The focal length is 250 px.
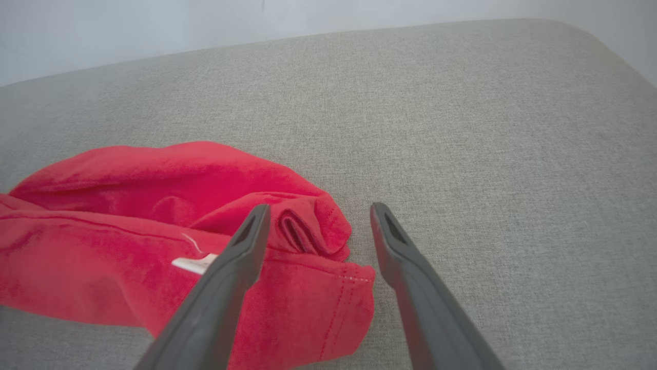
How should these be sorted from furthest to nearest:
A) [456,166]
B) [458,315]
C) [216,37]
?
[216,37] > [456,166] > [458,315]

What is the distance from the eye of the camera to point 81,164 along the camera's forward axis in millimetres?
196

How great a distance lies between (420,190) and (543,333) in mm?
109

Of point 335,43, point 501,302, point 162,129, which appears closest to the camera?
point 501,302

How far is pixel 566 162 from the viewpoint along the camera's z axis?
18.4cm

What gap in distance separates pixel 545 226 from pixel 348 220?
0.426 ft

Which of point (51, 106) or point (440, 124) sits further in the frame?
point (51, 106)

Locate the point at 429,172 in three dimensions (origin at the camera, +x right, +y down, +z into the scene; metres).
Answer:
(0.075, -0.023, 0.188)

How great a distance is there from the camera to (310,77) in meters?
0.267

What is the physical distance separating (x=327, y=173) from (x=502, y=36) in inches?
11.56

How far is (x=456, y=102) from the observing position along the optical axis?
22.6cm

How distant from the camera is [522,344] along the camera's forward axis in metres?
0.134

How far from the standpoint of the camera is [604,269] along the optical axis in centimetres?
14.6

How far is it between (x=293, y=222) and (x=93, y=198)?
0.602 ft

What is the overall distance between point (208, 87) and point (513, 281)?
1.080 feet

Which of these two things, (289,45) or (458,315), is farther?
(289,45)

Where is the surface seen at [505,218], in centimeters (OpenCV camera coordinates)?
(11.8, 1.0, 16.6)

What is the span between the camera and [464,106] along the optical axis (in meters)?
0.222

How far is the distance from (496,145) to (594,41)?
27.0 cm

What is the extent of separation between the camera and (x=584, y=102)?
218 millimetres

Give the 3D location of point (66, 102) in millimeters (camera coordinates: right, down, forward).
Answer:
(-330, -127, 298)

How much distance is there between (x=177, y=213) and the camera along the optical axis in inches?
7.21

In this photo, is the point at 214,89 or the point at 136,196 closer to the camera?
the point at 136,196
